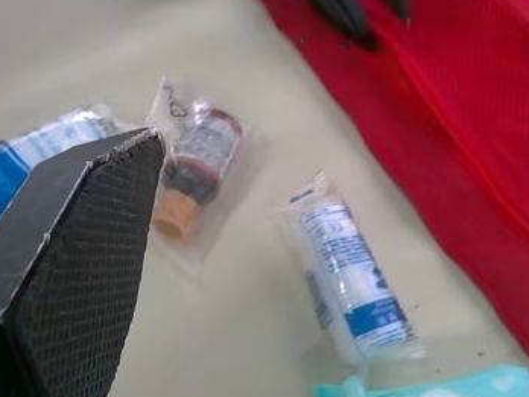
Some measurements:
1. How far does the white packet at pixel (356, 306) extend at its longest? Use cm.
Roughly 8.9 cm
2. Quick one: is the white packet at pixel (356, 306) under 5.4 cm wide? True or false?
True
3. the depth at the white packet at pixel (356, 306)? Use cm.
Roughly 25.5 cm
